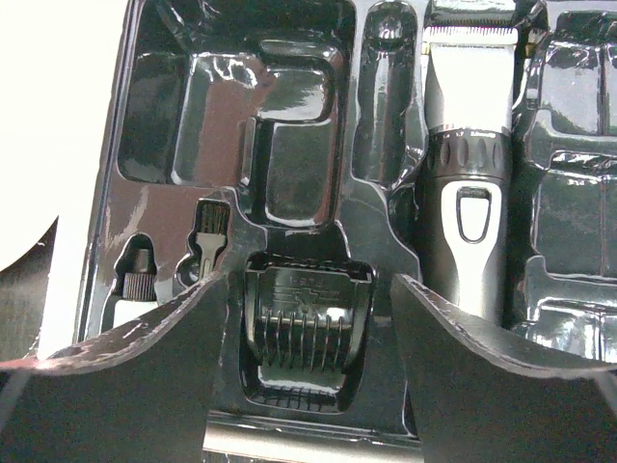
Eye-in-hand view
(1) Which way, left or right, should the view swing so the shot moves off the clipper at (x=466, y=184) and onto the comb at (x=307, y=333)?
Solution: left
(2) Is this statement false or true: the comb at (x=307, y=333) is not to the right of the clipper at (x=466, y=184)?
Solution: true
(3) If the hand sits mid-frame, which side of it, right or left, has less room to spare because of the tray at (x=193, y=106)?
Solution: left
